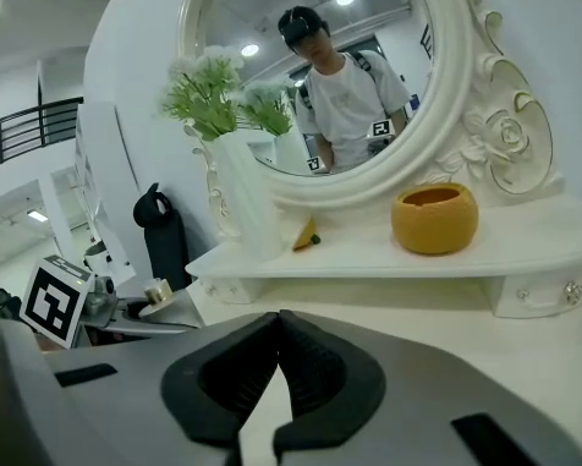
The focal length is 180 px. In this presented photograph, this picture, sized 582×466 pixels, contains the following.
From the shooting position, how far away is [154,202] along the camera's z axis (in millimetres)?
636

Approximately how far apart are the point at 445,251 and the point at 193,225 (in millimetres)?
794

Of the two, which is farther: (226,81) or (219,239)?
(219,239)

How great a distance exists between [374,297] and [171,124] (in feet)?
2.61

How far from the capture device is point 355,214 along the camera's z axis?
28.3 centimetres

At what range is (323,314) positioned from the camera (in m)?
0.27

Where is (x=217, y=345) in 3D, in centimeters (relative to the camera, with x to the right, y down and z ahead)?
(-3.1, 4.9, 7.1)

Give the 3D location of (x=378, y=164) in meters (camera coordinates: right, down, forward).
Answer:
(0.121, -0.093, 0.231)

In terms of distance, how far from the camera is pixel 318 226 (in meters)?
0.31

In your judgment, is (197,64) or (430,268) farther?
(197,64)

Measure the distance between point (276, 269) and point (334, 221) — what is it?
4.84 inches

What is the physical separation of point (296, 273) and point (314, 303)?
0.289 ft

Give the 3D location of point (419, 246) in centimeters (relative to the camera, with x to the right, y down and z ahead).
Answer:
(13.5, 1.6, 17.3)

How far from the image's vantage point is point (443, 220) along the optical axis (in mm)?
148

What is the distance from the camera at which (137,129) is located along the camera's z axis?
0.69 metres

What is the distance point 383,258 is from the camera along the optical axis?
20.1cm

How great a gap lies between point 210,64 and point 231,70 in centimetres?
3.3

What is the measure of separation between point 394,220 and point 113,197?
1.32 metres

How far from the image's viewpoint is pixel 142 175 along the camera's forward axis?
33.05 inches

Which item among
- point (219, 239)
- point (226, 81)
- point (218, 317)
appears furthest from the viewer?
point (219, 239)

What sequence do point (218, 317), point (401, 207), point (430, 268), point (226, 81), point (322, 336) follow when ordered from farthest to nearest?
point (218, 317) > point (226, 81) > point (401, 207) > point (430, 268) > point (322, 336)

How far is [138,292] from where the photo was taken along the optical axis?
879mm
